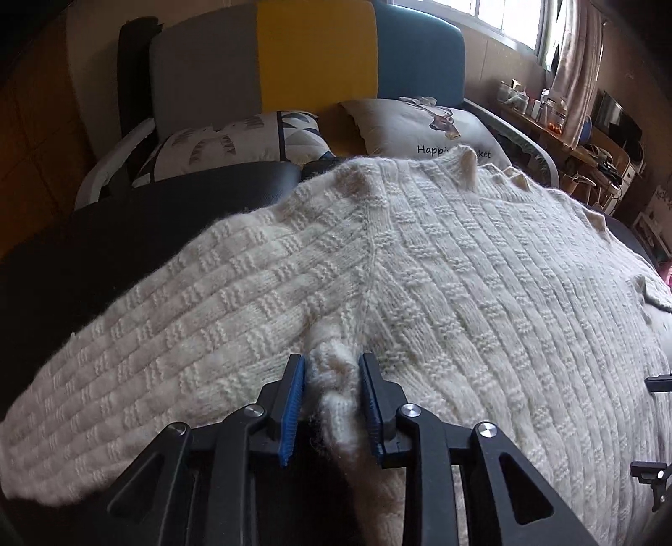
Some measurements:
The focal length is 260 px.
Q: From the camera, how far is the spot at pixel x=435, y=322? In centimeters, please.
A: 13.7 centimeters
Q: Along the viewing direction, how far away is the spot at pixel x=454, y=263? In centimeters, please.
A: 16.1 centimeters
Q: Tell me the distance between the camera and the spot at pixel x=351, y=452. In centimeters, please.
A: 9.6 centimeters
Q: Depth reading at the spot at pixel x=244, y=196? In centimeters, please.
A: 21.5 centimeters
